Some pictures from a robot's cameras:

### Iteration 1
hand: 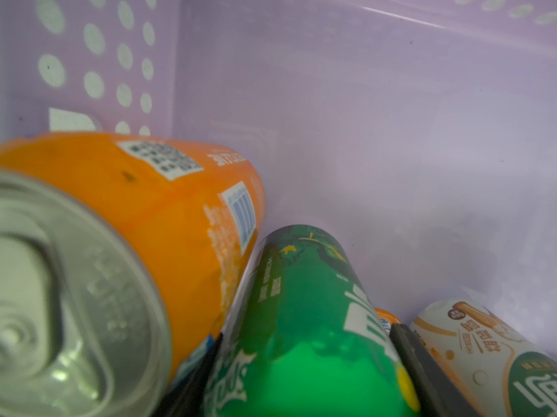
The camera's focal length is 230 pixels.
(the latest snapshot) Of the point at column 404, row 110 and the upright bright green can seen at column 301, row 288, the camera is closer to the upright bright green can seen at column 301, row 288.

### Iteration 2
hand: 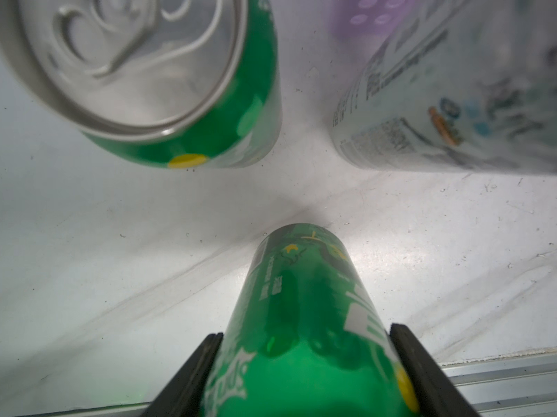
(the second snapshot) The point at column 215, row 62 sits 2 in from the camera.
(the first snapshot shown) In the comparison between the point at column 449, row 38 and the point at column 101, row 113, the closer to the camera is the point at column 101, row 113.

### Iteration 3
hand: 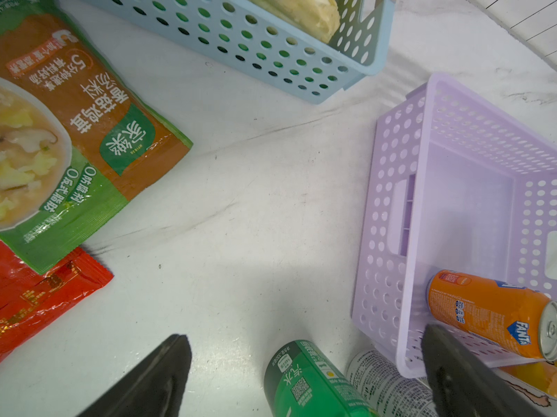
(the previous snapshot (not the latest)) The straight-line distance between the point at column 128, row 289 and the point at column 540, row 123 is 9 in.

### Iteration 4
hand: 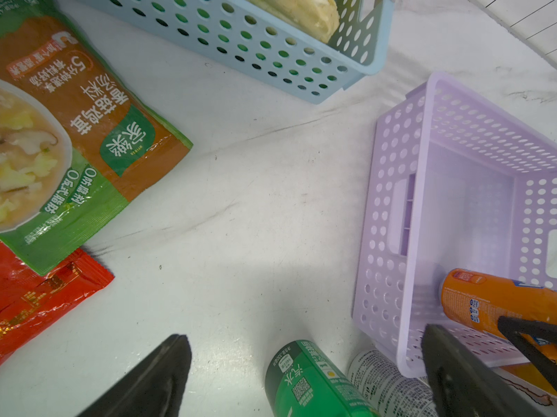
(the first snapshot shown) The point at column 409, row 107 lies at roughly 5 in from the camera.

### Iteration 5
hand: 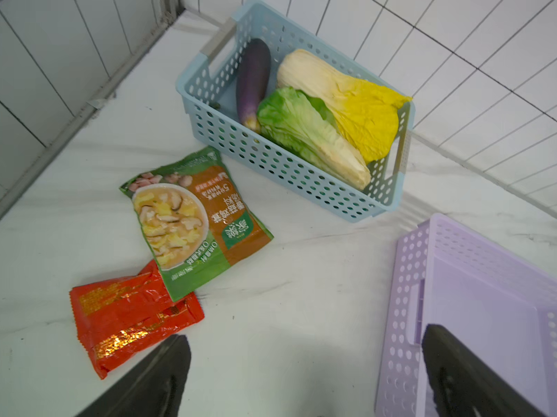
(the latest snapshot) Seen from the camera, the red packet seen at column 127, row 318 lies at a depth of 9 in.
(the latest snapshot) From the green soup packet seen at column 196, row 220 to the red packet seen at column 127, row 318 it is 4 in.
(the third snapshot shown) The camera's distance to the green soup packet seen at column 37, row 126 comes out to 6 in.
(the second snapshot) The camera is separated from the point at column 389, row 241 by 7 in.
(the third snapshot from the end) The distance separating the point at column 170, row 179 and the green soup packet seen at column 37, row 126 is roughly 3 in.
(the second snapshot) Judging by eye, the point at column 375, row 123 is 4 in from the camera.
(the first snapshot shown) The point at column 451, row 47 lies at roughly 5 in from the camera.
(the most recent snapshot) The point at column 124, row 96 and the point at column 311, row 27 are 12 in apart.
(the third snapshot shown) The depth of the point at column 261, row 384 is 9 in.
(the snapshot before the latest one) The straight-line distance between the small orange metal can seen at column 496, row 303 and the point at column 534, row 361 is 2 in.
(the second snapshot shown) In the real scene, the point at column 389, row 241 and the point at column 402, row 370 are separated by 5 in, point to point.
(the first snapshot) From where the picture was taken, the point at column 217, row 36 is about 5 in away.
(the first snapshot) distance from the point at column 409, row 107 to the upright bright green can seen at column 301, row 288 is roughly 5 in
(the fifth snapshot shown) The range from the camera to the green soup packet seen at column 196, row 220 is 11 in.
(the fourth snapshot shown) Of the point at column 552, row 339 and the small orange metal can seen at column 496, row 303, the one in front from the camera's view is the point at column 552, row 339.
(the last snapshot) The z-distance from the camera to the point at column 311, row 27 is 15 in.
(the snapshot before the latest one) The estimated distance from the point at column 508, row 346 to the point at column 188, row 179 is 16 in.
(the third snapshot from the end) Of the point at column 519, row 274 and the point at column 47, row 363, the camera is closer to the point at column 47, row 363.
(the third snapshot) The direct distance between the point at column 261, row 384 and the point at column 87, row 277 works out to 7 in.
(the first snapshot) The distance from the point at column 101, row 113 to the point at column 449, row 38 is 7 in.
